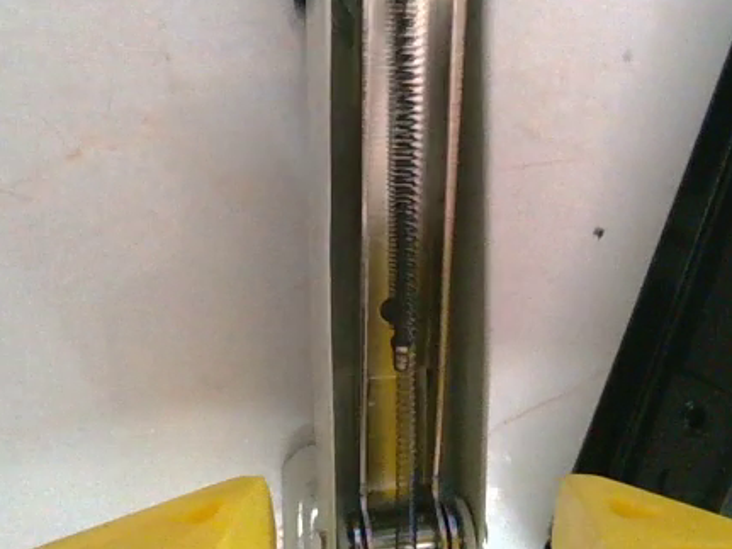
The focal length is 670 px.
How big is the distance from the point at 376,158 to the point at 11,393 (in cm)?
7.1

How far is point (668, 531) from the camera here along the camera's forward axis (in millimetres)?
72

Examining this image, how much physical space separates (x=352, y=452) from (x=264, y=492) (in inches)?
0.56

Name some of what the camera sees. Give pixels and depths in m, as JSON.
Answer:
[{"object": "thin spring", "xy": [408, 92], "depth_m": 0.086}, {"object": "shiny stapler rail", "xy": [444, 196], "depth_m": 0.090}, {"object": "white desk", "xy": [80, 196], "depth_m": 0.106}]

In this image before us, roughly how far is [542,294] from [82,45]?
0.087 meters

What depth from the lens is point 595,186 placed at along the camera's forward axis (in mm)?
119

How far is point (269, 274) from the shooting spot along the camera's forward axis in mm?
113

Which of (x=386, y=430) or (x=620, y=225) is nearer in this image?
(x=386, y=430)

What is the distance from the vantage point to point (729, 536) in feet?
0.230

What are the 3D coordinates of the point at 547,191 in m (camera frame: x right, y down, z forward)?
(0.033, -0.015, 0.118)

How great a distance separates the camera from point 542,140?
11.6 centimetres

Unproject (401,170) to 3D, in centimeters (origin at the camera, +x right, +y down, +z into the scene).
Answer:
(0.5, -1.4, 8.9)

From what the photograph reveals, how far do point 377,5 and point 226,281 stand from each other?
0.167 ft

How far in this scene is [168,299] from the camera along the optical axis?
4.38 inches

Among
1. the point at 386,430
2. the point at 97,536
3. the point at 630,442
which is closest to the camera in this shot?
the point at 97,536

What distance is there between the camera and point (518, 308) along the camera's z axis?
12.1cm

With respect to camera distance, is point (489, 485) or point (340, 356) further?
point (489, 485)

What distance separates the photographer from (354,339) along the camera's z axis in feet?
0.307
